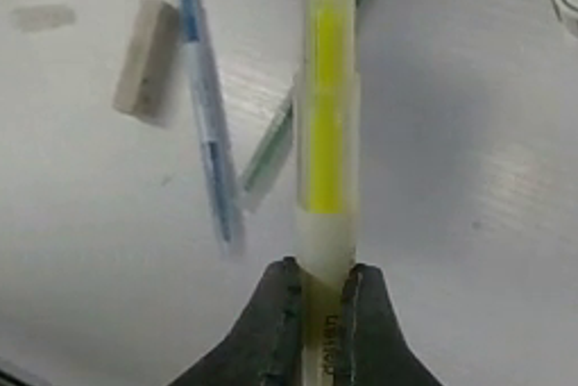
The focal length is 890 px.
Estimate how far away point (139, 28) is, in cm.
40.6
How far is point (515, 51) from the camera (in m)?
0.366
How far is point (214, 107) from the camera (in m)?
0.404
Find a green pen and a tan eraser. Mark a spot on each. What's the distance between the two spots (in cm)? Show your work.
Green pen: pixel (275, 144), depth: about 39.5 cm
Tan eraser: pixel (157, 19), depth: about 40.4 cm
Offset across the image: about 7.9 cm
Depth offset = 40.4 - 39.5 = 0.9 cm
Straight-line distance = sqrt(offset across the image^2 + depth offset^2) = sqrt(7.9^2 + 0.9^2) = 8.0 cm
